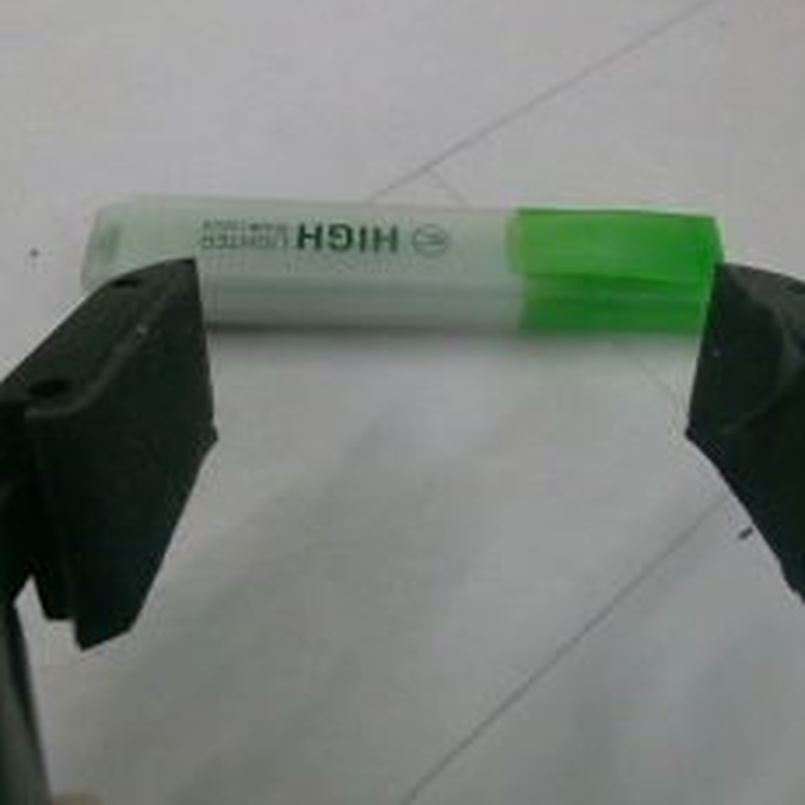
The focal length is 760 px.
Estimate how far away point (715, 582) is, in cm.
12.7
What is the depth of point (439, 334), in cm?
15.0
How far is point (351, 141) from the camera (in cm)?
17.4
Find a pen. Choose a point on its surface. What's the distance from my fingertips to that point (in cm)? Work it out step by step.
Where the fingertips would meet: at (436, 352), depth: about 10.8 cm
Pen: at (397, 271), depth: about 14.0 cm
Ahead = object depth - fingertip depth = 14.0 - 10.8 = 3.2 cm
Right of the fingertips: about -0.6 cm
Down from the fingertips: about -1.6 cm
Distance = sqrt(ahead^2 + right^2 + down^2) = sqrt(3.2^2 + (-0.6)^2 + (-1.6)^2) = 3.6 cm
